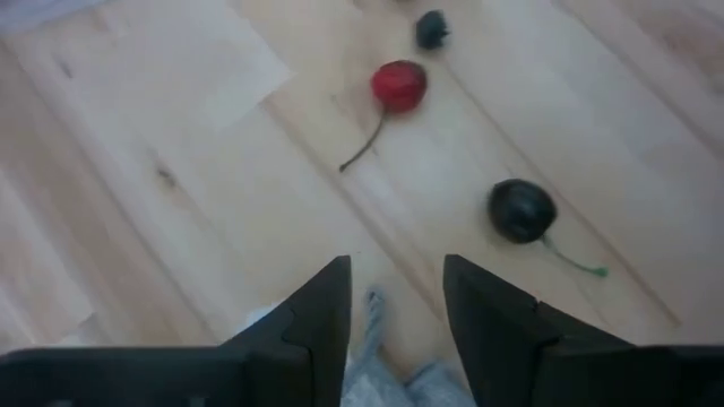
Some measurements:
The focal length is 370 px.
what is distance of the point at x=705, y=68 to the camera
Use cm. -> 15.7 cm, roughly.
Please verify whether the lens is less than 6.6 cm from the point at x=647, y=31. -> Nope
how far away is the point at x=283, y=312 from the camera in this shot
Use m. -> The point at x=283, y=312 sits about 0.070 m away.
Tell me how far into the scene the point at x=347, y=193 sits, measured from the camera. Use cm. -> Roughly 15.8 cm from the viewpoint.
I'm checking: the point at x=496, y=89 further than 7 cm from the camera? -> Yep
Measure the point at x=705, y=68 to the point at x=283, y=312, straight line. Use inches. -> They're about 7.9 in apart.
